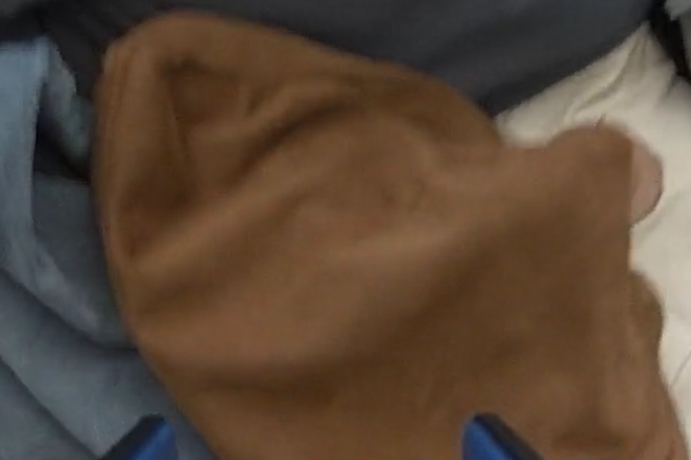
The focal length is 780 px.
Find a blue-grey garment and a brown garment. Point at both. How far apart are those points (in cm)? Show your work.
Blue-grey garment: at (22, 364), depth ≈ 31.8 cm
Brown garment: at (340, 270), depth ≈ 31.9 cm
Offset in the image plane ≈ 14.3 cm
Depth offset = 31.9 − 31.8 = 0.1 cm
Total distance = √(offset in the image plane² + depth offset²) = √(14.3² + 0.1²) = 14.3 cm
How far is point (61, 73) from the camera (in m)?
0.31
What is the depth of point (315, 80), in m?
0.42
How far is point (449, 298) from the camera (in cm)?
31.0
